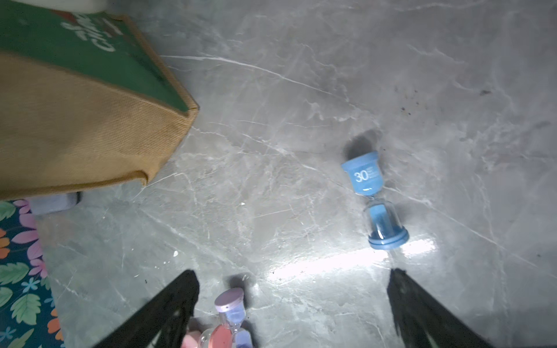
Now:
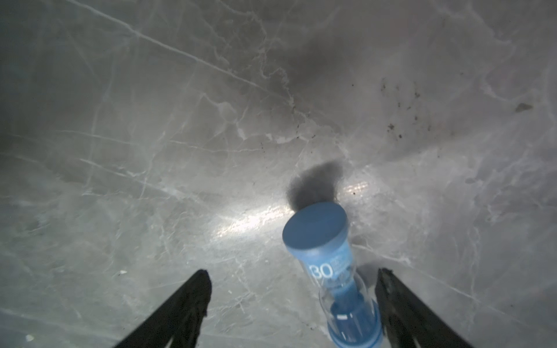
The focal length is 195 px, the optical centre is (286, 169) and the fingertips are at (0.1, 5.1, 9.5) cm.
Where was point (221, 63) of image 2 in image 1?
[316, 86]
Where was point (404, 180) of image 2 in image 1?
[416, 140]
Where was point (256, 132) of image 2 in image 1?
[329, 116]
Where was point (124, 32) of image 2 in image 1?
[277, 77]
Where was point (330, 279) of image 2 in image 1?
[368, 194]
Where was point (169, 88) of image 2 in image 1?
[290, 98]
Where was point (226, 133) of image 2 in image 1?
[313, 118]
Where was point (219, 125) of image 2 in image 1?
[310, 113]
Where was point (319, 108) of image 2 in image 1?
[362, 102]
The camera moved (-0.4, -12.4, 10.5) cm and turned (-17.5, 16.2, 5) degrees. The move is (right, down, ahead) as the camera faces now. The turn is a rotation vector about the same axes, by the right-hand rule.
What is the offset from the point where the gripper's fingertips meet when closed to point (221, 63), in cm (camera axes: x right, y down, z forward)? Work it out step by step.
Match in image 1: (316, 86)
Lens distortion: small, but non-square pixels can throw off triangulation
Estimated depth: about 12.1 cm
Right of the camera: about -4.0 cm
Down from the camera: about -6.2 cm
Offset = (right, down, depth) - fingertips = (-4.0, -6.2, 12.1) - (0.1, 5.1, 9.5) = (-4.1, -11.3, 2.6) cm
Between the fingers? no
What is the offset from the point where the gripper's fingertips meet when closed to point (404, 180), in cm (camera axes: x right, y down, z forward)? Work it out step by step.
Match in image 1: (416, 140)
Lens distortion: small
With the camera's turn undone = (416, 140) rotated by (17.5, -16.2, -5) degrees = (350, 74)
Parallax in y = 74 - 180 = -106 px
Pixels from centre = 74 - 169 = -95 px
Depth = (focal length * move down - pixels from centre * move ahead) / parallax = (195 * (-12.4) - (-95) * 10.5) / (-106) = (-2418 - (-997.5)) / (-106) = -1420.5 / (-106) = 13.4 cm
Right of the camera = (x - centre x) * depth / focal length = (404 - 286) * 13.4 / 195 = 8.1 cm
Down from the camera = (y - centre y) * depth / focal length = (180 - 169) * 13.4 / 195 = 0.8 cm
Offset = (right, down, depth) - fingertips = (8.1, 0.8, 13.4) - (0.1, 5.1, 9.5) = (8.0, -4.3, 3.9) cm
Between the fingers? no
